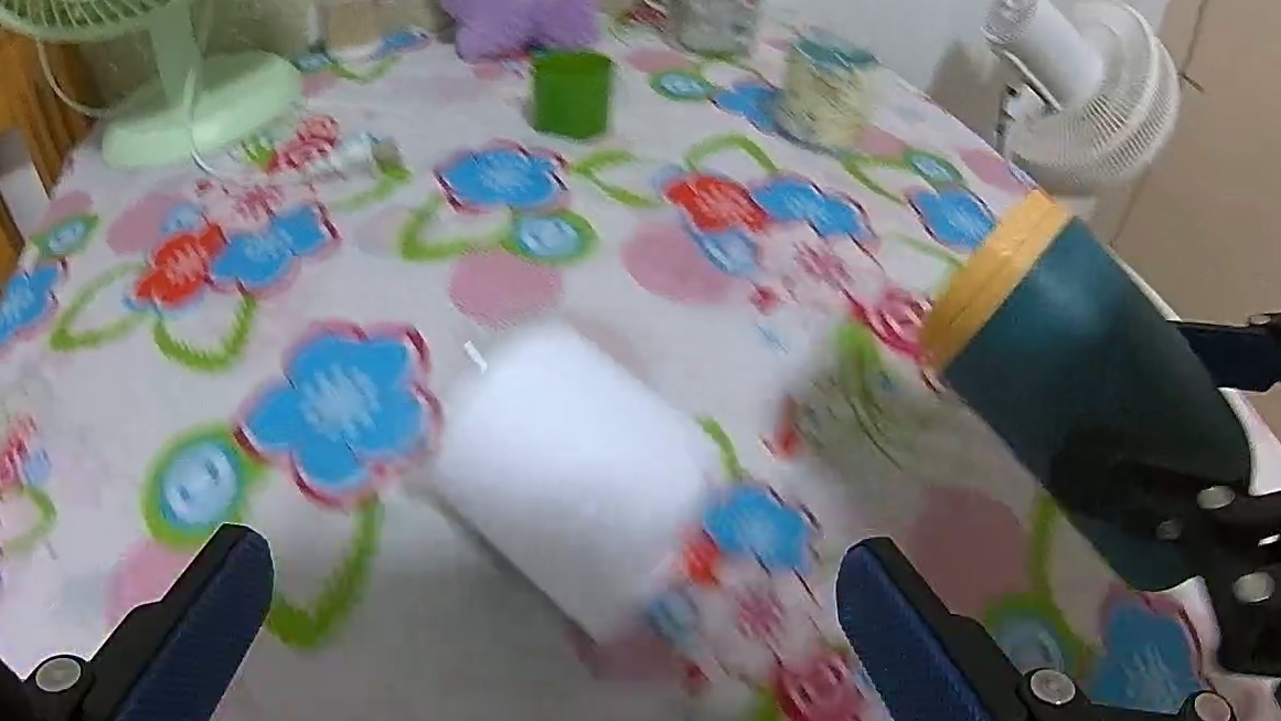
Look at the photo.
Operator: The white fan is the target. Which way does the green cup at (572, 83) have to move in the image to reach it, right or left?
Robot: right
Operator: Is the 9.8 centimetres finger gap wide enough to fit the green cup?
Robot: Yes
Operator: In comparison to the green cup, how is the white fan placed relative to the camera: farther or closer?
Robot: farther
